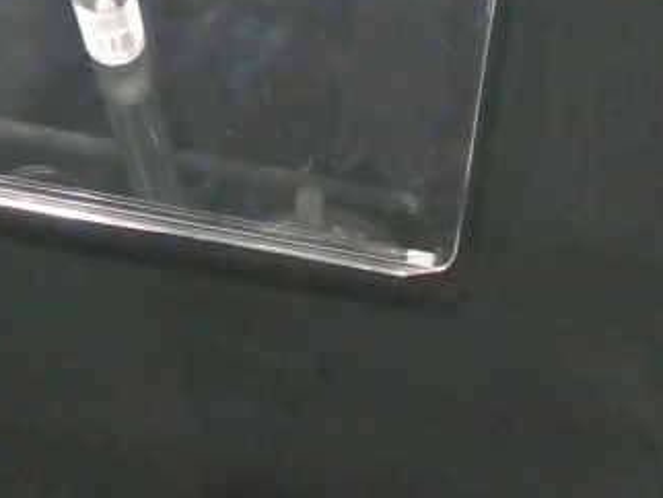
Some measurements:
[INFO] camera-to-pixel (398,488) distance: 31cm
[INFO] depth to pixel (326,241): 32cm
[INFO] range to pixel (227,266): 32cm
